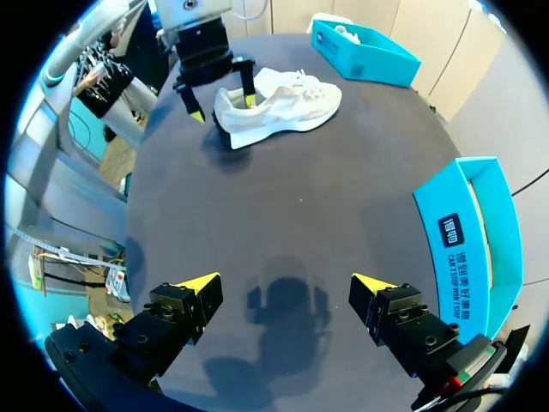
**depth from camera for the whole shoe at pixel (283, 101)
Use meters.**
From the viewpoint of this photo, the whole shoe at pixel (283, 101) is 0.286 m away.

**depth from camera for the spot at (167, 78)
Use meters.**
From the viewpoint of this photo, the spot at (167, 78) is 0.488 m away.

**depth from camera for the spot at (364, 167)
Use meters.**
From the viewpoint of this photo, the spot at (364, 167) is 0.334 m away.

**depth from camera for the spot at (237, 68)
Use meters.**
From the viewpoint of this photo, the spot at (237, 68) is 0.212 m away.

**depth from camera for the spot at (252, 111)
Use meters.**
From the viewpoint of this photo, the spot at (252, 111) is 0.279 m away.

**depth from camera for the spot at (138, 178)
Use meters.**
From the viewpoint of this photo, the spot at (138, 178) is 0.331 m away.

